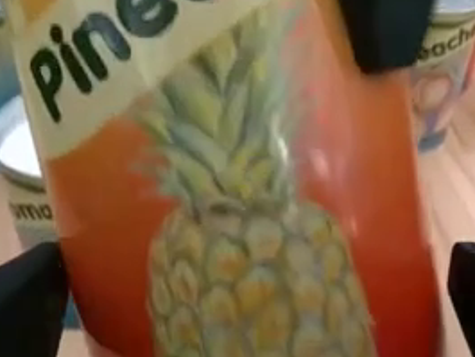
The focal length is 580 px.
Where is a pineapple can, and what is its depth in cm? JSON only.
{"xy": [226, 151], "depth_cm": 7.8}
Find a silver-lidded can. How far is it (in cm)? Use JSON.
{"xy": [11, 139], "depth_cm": 23.1}
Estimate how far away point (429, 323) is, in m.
0.088
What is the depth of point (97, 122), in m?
0.082
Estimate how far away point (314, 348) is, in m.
0.080
